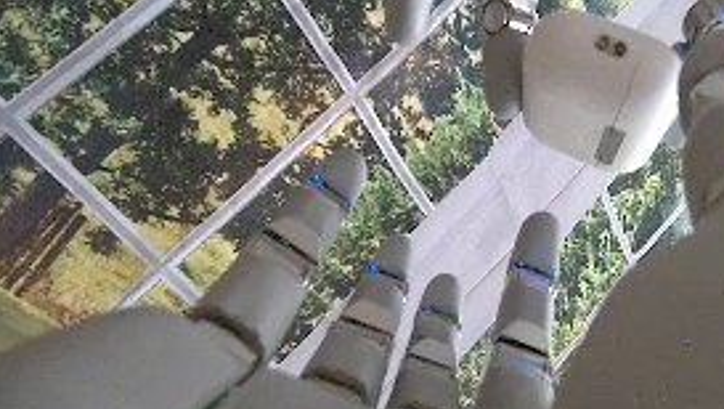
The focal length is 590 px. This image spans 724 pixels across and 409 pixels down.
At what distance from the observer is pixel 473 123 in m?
0.576

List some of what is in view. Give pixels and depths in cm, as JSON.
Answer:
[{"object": "case", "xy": [584, 86], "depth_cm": 15.0}]

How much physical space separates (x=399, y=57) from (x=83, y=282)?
29.5cm

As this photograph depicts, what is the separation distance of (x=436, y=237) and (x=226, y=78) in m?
0.227

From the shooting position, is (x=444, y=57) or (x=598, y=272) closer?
(x=444, y=57)

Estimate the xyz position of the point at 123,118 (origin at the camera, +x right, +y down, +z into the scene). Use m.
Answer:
(-0.160, -0.052, 0.464)

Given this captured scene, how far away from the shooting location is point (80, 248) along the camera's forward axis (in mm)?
467

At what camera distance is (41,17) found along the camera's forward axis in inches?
17.28

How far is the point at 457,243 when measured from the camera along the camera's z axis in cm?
59.0

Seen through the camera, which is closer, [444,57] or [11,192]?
[11,192]

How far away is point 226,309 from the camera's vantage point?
0.356 feet

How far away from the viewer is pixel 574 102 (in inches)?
6.03

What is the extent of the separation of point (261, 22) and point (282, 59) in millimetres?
28

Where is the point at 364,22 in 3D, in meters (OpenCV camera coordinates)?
(0.008, -0.136, 0.517)

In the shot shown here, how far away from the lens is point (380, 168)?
0.545m

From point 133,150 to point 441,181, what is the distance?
258mm

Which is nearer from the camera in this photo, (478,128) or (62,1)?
(62,1)

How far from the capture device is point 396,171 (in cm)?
55.1
